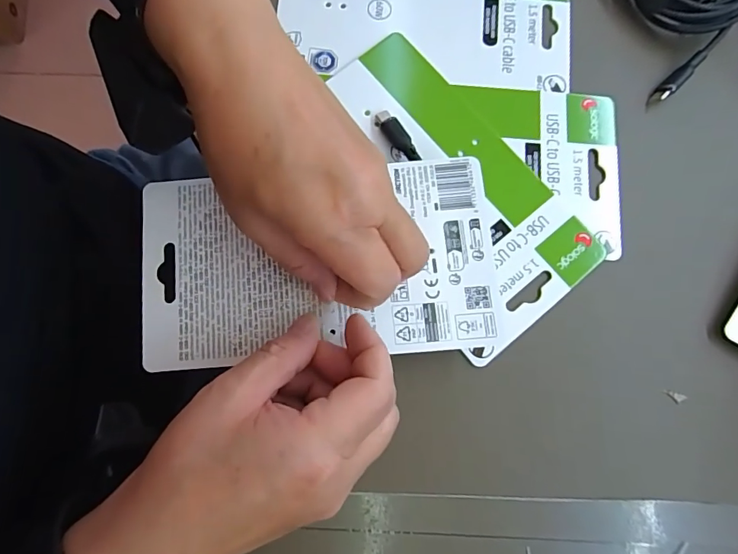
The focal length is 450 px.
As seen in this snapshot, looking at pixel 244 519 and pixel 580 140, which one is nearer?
pixel 244 519

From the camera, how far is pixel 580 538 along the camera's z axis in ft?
0.753

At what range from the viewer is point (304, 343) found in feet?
0.670

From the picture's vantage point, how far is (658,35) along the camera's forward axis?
0.961 feet

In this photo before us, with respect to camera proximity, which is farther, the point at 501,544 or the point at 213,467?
the point at 501,544

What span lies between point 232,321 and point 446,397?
11.7 centimetres

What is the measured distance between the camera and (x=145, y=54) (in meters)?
0.190

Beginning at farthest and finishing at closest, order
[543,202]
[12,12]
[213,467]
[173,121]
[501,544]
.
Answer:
[12,12] > [543,202] > [501,544] > [173,121] > [213,467]

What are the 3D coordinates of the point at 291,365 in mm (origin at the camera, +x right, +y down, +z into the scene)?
(-35, 39, 196)

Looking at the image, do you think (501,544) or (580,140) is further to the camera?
(580,140)

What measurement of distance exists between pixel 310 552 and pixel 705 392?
21.7 centimetres

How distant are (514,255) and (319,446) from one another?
0.155 meters

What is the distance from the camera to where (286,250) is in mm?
193

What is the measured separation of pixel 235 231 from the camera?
231 mm

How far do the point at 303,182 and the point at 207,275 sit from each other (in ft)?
0.303

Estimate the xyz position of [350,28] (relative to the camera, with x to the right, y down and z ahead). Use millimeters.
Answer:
(-13, -153, 276)

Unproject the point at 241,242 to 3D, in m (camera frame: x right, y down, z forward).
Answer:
(-0.067, -0.018, 0.230)

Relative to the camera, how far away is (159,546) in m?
0.152

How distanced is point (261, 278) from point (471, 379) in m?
0.122

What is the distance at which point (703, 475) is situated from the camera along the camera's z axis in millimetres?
243

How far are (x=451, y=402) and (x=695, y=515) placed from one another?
0.128 meters

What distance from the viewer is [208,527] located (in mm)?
154

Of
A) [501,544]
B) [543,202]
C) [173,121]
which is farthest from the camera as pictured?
[543,202]
